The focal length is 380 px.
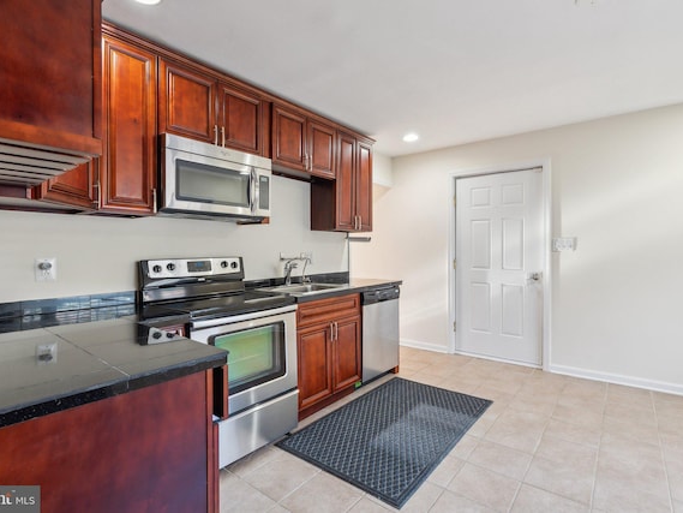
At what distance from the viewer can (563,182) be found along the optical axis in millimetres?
3628

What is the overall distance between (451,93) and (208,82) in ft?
5.70

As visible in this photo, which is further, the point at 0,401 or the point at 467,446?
the point at 467,446

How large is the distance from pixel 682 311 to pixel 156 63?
425 centimetres

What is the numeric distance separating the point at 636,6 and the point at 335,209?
2.30m

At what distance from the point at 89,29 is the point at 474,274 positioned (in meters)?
3.93

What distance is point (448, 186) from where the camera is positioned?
4.33 meters

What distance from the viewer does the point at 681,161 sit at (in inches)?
123

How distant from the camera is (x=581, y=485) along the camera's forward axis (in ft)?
6.43

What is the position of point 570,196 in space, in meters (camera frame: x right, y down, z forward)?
(2.17, -0.57, 3.59)

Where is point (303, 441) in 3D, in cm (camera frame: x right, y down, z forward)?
(-24, 117, 241)

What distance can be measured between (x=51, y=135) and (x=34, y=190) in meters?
0.74

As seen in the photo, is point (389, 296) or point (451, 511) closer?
point (451, 511)

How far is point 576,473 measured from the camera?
6.75 feet

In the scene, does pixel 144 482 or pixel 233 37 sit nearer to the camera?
pixel 144 482

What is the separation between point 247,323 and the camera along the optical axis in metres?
2.18

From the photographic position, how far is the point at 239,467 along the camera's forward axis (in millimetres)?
2148

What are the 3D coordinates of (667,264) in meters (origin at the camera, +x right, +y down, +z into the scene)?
(2.72, 0.07, 3.17)

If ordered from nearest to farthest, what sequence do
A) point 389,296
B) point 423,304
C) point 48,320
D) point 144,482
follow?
point 144,482, point 48,320, point 389,296, point 423,304

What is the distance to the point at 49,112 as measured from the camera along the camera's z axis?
39.9 inches

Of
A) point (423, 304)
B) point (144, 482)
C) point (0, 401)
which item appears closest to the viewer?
point (0, 401)

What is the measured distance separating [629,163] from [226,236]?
11.4ft

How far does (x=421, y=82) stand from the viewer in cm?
267
